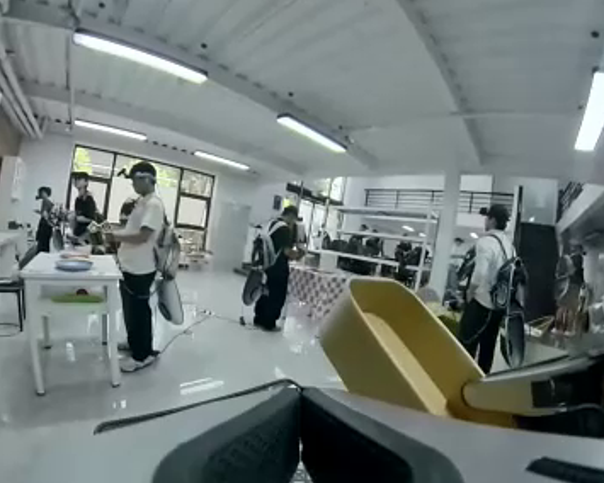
### How do pixel (x=356, y=29) and the table located at (x=75, y=276) compare, which is closer to the camera?
the table located at (x=75, y=276)

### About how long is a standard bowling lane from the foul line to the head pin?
It is 60 feet long, or about 18.3 metres.

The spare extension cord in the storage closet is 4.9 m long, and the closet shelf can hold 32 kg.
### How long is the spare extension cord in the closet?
4.9 m

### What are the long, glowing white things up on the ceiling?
They are long tube-style ceiling lights.

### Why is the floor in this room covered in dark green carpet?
It isn't carpeted; the floor is smooth, shiny and pale.

### What is the distance between the camera and the container located at (x=407, y=349) (feet)?
0.7 feet

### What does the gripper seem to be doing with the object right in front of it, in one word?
Holding

### Tell me the distance between pixel (x=210, y=34) and pixel (x=346, y=106). (in feet)
6.1 feet

### What distance is there between the table located at (x=75, y=276) and pixel (x=409, y=72) (feet)?
10.5 feet

